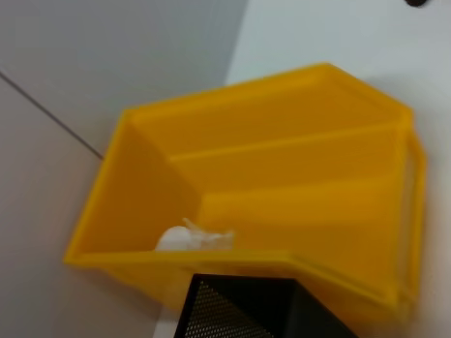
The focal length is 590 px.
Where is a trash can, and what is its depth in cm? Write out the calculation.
Pixel: (301, 161)
Edge pixels: (100, 172), (422, 204)
Size in the image = √((422 - 100)² + (204 - 172)²) = 324 px
True size ≈ 23.1 cm
Depth = focal length × true size / size in the image = 590 × 23.1 / 324 = 42.1 cm
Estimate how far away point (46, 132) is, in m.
0.434
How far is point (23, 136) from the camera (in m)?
0.417
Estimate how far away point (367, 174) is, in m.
0.447
